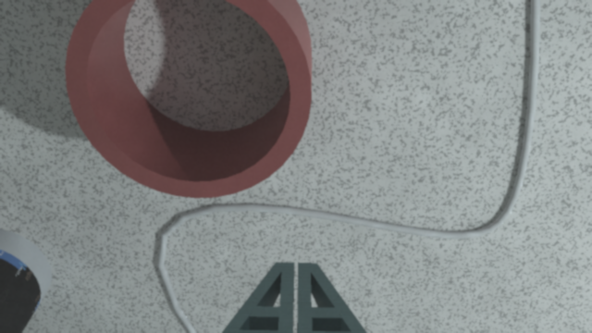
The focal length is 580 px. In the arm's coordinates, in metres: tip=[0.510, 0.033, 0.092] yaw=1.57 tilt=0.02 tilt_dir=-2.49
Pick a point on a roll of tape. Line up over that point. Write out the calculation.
Roll of tape: at (172, 142)
Where the gripper would land: (302, 116)
Offset right in the picture: about -0.058 m
Offset up in the picture: about -0.026 m
Picture right, in the arm's axes = (cos(yaw), sin(yaw)) = (cos(1.57), sin(1.57)) = (0.001, 1.000)
Picture up, in the arm's axes = (-sin(yaw), cos(yaw)) = (-1.000, 0.001)
Move = offset right * picture right + offset up * picture up = -0.058 * (0.001, 1.000) + (-0.026) * (-1.000, 0.001) = (0.026, -0.058) m
Goal = tip + move = (0.510, 0.033) + (0.026, -0.058) = (0.536, -0.025) m
Length of the move = sqrt(0.026^2 + (-0.058)^2) = 0.064 m
Already lined up (within 0.02 m)? 0.064 >= 0.02, so no
